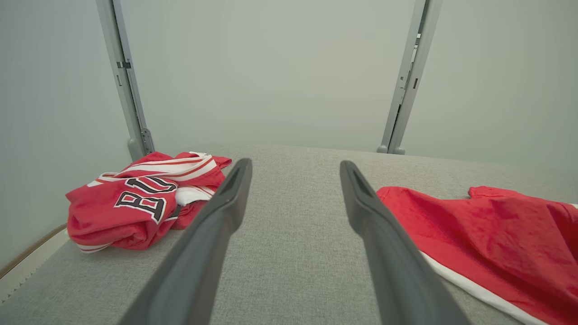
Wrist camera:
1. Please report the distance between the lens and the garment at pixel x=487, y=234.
About 24.0 cm.
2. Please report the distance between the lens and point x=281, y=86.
About 79.7 cm.
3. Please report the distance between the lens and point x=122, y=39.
About 73.7 cm.
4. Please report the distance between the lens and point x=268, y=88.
About 80.2 cm.
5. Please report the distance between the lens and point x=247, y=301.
About 21.0 cm.
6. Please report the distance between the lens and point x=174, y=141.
About 91.7 cm.
